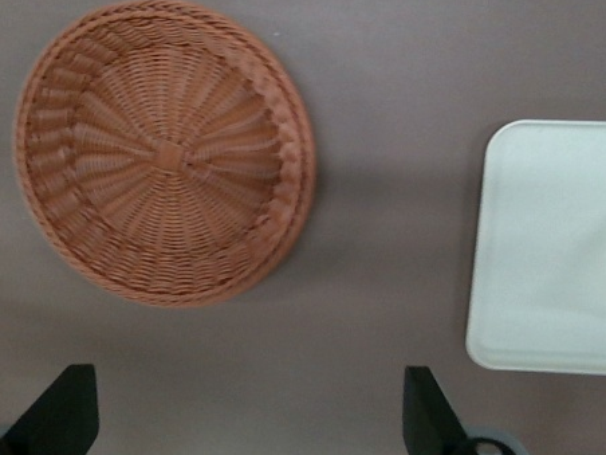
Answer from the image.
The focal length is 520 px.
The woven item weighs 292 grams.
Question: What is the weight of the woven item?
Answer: The woven item weighs 292 grams.

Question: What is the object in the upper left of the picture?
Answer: A round woven basket

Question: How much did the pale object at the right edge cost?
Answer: Can't tell from the photo

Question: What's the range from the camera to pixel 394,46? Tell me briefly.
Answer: About 490 millimeters from the camera.

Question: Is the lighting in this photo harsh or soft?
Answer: Soft, with faint shadows

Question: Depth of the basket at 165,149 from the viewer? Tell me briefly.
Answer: It's about 520 millimeters away.

